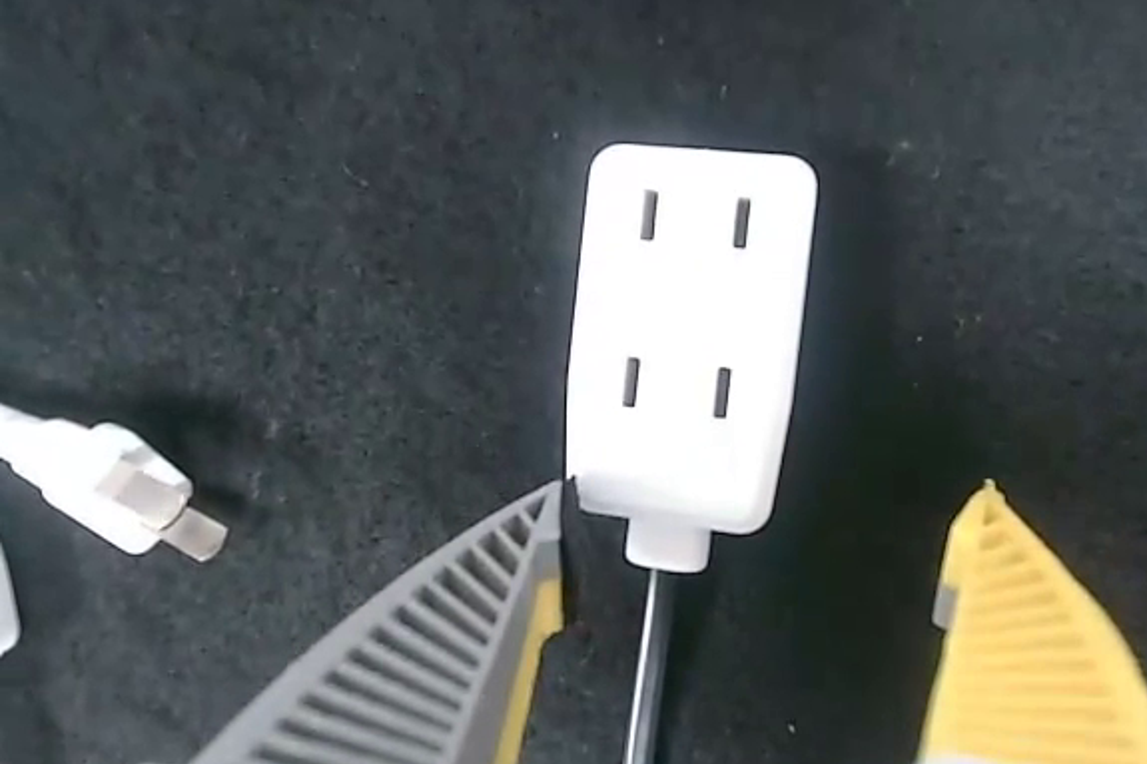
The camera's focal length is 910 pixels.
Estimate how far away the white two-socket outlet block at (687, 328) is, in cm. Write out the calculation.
Actual span ≈ 5.6 cm
Opposite edges: (663, 568), (706, 151)
Span in pixels = √((706 - 663)² + (568 - 151)²) = 419 px
Depth = focal length · actual span / span in pixels = 910 · 5.6 / 419 = 12.2 cm
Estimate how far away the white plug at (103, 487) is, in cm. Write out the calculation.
Actual span ≈ 1.6 cm
Opposite edges: (81, 524), (136, 436)
Span in pixels = √((136 - 81)² + (524 - 436)²) = 104 px
Depth = focal length · actual span / span in pixels = 910 · 1.6 / 104 = 14.0 cm
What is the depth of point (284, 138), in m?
0.15
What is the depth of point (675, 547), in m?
0.12
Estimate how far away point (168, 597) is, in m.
0.16
